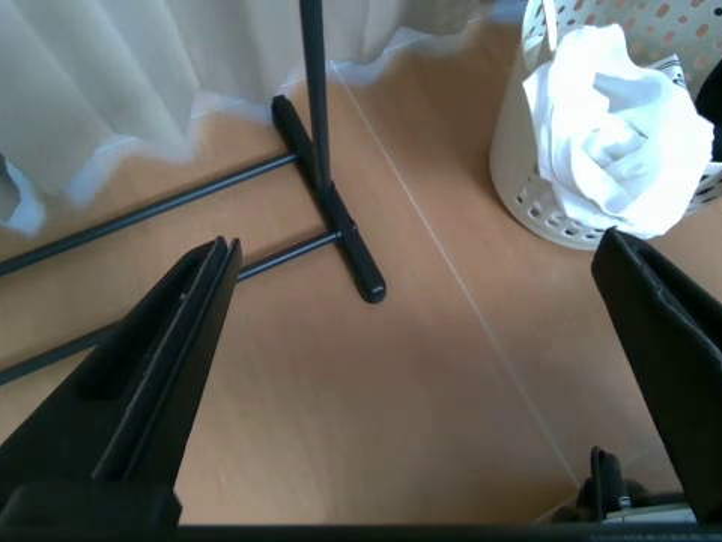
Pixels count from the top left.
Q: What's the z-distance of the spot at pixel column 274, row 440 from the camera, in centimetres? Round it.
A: 71 centimetres.
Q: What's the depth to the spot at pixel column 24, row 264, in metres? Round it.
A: 0.78 metres.
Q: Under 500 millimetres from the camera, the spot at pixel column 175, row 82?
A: No.
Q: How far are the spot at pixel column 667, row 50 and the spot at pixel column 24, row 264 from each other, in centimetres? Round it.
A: 107 centimetres.
